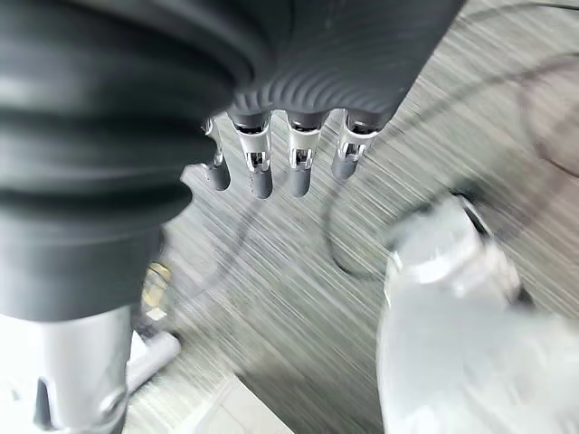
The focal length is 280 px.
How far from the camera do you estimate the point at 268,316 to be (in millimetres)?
731

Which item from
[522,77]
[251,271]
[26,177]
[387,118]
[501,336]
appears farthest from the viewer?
[251,271]

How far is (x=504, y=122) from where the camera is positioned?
1.674 feet

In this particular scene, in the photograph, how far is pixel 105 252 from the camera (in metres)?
0.056

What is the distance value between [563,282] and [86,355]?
2.434ft

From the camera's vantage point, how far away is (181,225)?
76.5 cm

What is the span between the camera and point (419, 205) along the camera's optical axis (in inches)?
22.76

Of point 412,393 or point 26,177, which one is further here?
point 412,393

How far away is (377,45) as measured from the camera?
0.066 m

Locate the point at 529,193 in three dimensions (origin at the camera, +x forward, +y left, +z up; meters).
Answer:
(0.518, -0.461, 0.070)

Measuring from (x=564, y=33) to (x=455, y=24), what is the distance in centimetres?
17.5

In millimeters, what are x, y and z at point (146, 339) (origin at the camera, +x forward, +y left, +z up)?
(807, 368, -304)

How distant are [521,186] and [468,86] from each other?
207mm

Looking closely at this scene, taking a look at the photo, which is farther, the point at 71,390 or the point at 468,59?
the point at 468,59

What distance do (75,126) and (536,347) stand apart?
0.814 feet

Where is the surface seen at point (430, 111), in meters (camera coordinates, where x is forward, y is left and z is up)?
(0.543, -0.292, 0.229)

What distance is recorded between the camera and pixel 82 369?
2.44 inches

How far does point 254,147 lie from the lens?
0.460 ft

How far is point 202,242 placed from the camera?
0.755m

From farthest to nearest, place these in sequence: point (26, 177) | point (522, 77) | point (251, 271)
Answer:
point (251, 271) > point (522, 77) > point (26, 177)

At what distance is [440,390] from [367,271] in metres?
0.453

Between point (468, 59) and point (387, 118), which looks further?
point (468, 59)

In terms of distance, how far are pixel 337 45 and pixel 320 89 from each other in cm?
1.6
